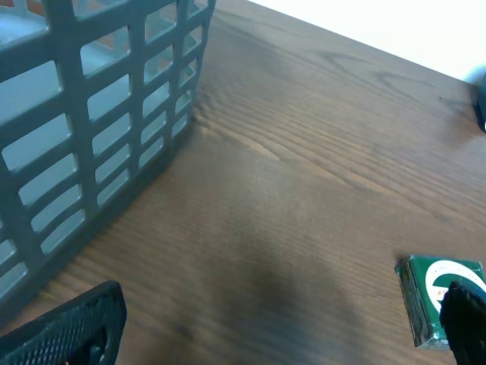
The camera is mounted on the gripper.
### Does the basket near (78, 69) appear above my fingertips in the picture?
Yes

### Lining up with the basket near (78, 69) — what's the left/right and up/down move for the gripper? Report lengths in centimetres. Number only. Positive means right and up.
(-7.4, +5.7)

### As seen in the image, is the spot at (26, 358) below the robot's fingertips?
Yes

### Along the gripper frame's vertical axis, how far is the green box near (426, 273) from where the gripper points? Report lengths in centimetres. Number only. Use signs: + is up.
-9.7

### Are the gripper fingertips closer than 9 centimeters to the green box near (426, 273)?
No

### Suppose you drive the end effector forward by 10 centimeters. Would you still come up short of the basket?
No

